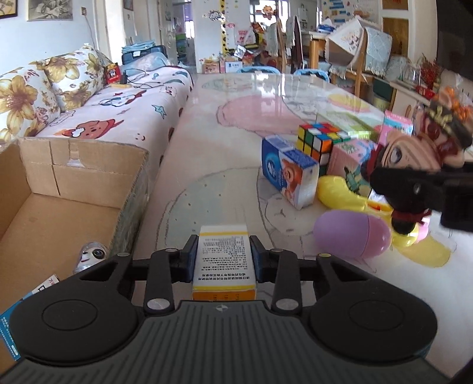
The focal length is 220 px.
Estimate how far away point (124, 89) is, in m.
1.20
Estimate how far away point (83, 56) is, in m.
1.05
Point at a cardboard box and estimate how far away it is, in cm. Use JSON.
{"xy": [224, 271], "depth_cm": 9.8}
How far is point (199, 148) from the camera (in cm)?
29.2
